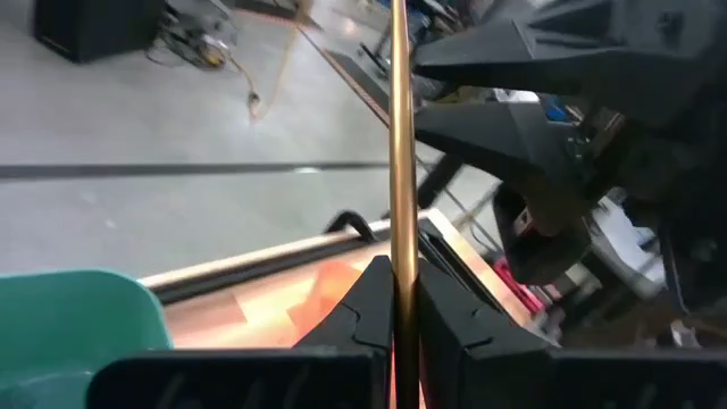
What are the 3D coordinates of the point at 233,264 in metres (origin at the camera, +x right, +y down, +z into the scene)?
(-0.172, 0.073, 0.474)

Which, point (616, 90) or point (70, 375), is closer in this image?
point (616, 90)

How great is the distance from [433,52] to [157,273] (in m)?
1.46

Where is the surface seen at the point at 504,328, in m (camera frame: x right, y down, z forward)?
(0.024, 0.021, 0.064)

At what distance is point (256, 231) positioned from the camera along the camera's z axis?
5.615ft

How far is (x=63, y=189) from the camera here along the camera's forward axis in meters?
1.36

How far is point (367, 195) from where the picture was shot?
243.9cm

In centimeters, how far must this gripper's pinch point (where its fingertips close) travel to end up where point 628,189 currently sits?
10.0

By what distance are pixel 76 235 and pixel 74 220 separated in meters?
0.07

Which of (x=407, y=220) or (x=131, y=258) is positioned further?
(x=131, y=258)

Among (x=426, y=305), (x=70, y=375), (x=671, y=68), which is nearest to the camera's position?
(x=426, y=305)

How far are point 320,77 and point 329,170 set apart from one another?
1453 millimetres

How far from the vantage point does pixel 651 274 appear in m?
0.87

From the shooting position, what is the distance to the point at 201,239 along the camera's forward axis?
152.3 cm

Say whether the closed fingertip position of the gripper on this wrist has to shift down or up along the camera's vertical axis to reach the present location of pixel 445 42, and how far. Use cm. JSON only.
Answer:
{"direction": "up", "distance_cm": 7.4}

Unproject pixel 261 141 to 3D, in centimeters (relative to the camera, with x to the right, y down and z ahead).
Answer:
(-64.3, -40.7, 225.1)

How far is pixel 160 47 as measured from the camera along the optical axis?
2404 millimetres

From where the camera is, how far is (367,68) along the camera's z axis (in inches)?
170.50

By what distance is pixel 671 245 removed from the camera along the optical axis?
136mm

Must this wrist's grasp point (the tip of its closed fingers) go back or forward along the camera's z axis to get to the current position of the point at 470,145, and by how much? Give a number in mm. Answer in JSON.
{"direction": "forward", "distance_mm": 29}

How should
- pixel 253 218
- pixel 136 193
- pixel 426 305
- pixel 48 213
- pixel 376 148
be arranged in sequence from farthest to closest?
pixel 376 148 > pixel 253 218 > pixel 136 193 > pixel 48 213 > pixel 426 305

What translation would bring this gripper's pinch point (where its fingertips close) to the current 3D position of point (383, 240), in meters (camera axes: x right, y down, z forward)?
(0.021, 0.041, 0.578)

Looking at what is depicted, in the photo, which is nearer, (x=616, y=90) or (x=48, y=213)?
(x=616, y=90)

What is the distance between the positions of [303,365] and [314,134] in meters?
2.69

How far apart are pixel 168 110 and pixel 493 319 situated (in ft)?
7.51

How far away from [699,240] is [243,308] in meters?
0.43

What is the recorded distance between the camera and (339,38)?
464.6 cm
